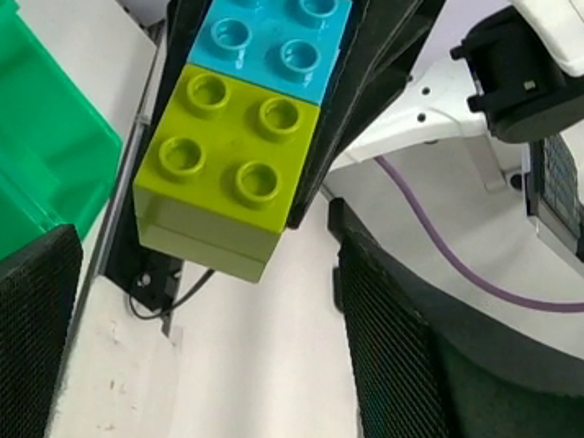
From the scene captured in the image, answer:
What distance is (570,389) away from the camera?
6.8 centimetres

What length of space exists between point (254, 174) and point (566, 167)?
0.901 m

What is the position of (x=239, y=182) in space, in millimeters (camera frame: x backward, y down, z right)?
(-125, -7, -10)

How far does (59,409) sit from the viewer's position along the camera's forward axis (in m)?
0.485

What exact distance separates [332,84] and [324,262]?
881mm

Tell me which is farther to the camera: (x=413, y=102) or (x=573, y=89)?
(x=413, y=102)

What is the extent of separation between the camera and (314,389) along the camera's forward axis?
87.2 centimetres

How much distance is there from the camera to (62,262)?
13.3cm

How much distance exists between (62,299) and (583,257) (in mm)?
1015

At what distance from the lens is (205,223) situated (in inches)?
5.21

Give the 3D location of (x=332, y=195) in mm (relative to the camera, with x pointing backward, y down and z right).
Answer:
(-1152, -44, 70)

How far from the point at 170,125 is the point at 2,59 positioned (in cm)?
41.1

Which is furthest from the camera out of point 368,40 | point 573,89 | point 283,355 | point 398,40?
point 283,355

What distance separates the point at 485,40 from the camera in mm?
498

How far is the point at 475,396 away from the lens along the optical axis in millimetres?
73

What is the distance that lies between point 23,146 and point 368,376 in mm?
476

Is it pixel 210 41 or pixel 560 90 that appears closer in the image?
pixel 210 41

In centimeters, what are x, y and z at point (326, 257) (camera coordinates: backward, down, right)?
(-103.2, 5.9, 5.2)

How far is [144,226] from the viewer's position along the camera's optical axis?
143 mm

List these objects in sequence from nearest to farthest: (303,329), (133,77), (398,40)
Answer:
(398,40) → (133,77) → (303,329)

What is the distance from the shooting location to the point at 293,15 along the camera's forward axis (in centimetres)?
14.5

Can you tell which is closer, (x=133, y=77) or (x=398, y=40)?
(x=398, y=40)

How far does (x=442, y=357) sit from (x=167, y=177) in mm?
65
